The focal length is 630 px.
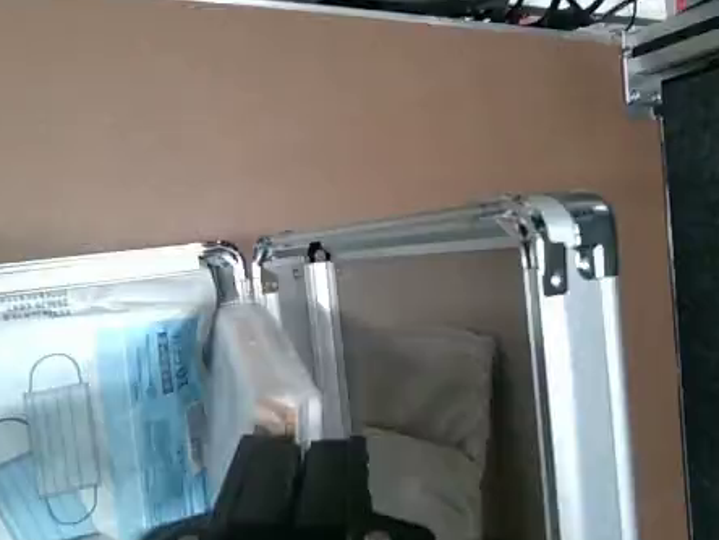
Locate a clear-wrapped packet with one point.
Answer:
[251,365]

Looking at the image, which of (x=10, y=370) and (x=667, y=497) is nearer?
(x=10, y=370)

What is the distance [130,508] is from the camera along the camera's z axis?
279mm

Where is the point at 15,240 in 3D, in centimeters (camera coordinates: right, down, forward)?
(-19.3, -1.6, 34.3)

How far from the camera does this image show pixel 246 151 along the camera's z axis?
1.352ft

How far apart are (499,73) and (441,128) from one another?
80 mm

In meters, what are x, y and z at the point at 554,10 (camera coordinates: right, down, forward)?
(0.163, -0.217, 0.529)

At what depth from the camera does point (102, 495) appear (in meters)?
0.274

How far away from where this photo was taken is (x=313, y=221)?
17.12 inches

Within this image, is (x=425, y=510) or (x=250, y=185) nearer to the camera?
(x=425, y=510)

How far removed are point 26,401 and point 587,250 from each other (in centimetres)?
22.9

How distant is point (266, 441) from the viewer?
0.142 metres

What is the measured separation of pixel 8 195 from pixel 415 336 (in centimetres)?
24.8

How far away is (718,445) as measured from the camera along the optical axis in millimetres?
648

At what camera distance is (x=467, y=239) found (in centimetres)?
20.0

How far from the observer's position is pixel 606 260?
16.3 centimetres

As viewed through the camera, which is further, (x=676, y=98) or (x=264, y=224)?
(x=676, y=98)

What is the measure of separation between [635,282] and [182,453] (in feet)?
1.541
